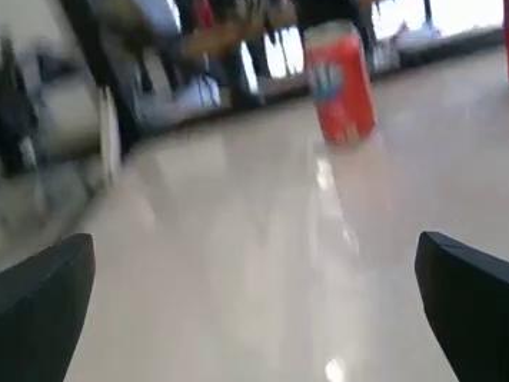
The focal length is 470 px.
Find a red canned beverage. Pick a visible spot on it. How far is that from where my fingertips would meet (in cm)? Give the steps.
Where the fingertips would meet: pixel (265, 261), depth ≈ 10.9 cm
Red canned beverage: pixel (333, 53), depth ≈ 50.1 cm
Forward = object depth − fingertip depth = 50.1 − 10.9 = 39.2 cm
Right of the fingertips ≈ 11.1 cm
Down from the fingertips ≈ -15.7 cm
Total distance = √(forward² + right² + down²) = √(39.2² + 11.1² + (-15.7)²) = 43.7 cm
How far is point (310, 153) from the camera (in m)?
0.578
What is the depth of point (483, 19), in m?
0.713
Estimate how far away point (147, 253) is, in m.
0.495
